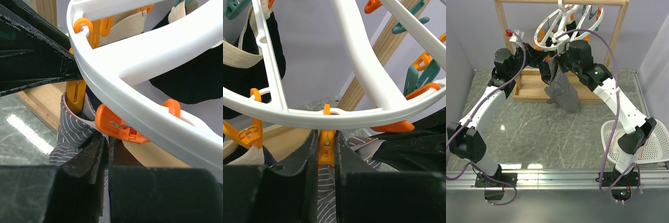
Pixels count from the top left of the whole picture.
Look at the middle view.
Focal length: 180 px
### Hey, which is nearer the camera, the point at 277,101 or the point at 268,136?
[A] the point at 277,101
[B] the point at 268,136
A

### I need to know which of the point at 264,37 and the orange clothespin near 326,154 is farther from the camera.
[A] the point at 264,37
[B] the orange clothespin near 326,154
A

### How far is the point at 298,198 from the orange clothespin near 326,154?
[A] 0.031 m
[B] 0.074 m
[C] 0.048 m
B

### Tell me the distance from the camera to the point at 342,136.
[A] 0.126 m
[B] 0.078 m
A

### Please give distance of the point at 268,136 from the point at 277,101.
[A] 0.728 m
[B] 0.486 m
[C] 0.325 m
B

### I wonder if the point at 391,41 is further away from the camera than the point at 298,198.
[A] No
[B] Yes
B

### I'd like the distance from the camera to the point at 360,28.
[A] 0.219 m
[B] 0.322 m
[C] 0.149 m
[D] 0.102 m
C

